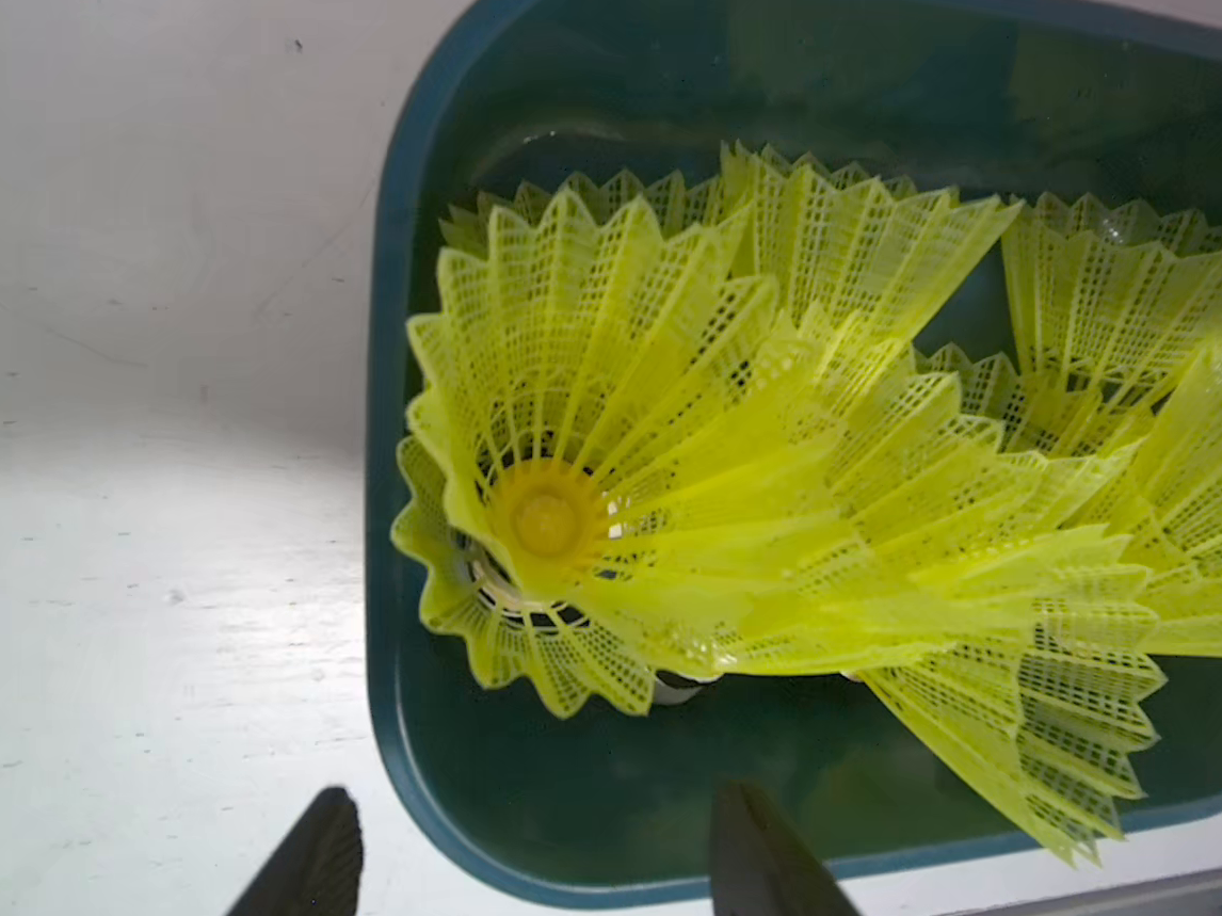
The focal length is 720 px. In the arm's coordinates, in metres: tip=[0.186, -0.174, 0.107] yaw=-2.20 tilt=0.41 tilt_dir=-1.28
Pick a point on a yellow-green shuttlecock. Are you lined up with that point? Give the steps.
Yellow-green shuttlecock: pixel (625, 440)
Spot straight below the gripper: (453, 562)
Offset right in the image ≈ 0.027 m
Offset up in the image ≈ 0.038 m
Image right, in the arm's axes = (cos(yaw), sin(yaw)) = (cos(-2.20), sin(-2.20)) = (-0.589, -0.808)
Image up, in the arm's axes = (-sin(yaw), cos(yaw)) = (0.808, -0.589)
Move = offset right × image right + offset up × image up = 0.027 × (-0.589, -0.808) + 0.038 × (0.808, -0.589) = (0.015, -0.044) m
Goal = tip + move = (0.186, -0.174) + (0.015, -0.044) = (0.201, -0.218) m
Length of the move = √(0.015² + (-0.044)²) = 0.046 m
Lined up (within 0.02 m)? 0.046 ≥ 0.02, so no
